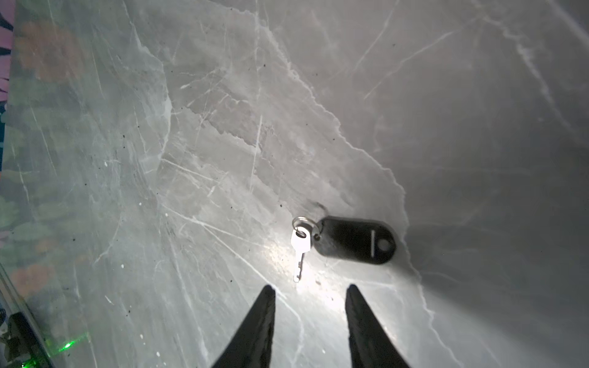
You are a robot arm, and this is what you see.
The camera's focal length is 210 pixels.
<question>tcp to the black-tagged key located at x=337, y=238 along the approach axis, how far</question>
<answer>3.4 cm</answer>
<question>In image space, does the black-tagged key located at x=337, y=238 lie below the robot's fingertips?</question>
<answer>no</answer>
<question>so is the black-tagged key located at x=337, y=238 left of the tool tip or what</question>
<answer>no</answer>
